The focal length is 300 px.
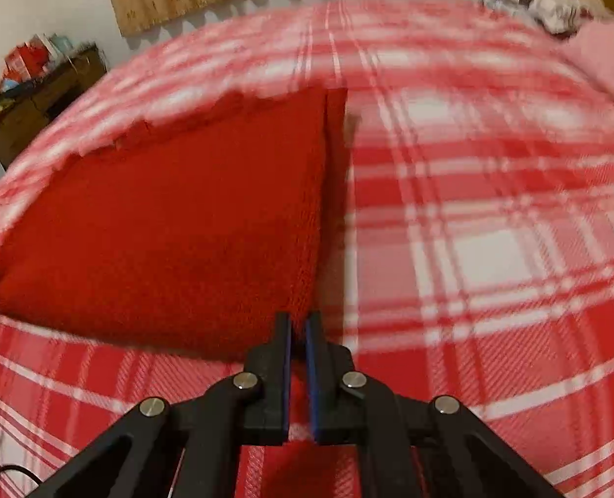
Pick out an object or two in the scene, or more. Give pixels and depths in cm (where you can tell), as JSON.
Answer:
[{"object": "sweater", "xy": [173, 224], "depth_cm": 18.8}, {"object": "wooden side table", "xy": [30, 106]}]

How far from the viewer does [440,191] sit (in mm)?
187

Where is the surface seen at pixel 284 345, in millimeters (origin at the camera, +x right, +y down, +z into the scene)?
(-8, 34, 101)

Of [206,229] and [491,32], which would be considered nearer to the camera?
[206,229]

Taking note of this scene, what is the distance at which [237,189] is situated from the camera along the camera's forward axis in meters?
0.196

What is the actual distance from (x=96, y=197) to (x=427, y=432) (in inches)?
12.18

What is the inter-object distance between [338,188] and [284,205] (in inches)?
1.76

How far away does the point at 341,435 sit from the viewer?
0.068m

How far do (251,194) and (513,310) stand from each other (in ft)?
0.548

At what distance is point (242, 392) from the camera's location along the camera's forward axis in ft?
0.243

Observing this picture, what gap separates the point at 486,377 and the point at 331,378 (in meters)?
0.078

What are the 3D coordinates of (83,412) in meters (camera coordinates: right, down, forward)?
(-0.134, 0.100, 0.125)

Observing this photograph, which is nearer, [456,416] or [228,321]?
[456,416]

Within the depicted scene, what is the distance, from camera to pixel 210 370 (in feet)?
0.449

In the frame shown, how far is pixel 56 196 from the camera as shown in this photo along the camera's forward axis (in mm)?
263

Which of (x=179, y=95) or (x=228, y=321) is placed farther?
(x=179, y=95)

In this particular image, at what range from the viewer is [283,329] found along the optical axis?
0.110m

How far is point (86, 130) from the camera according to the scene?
0.445 metres
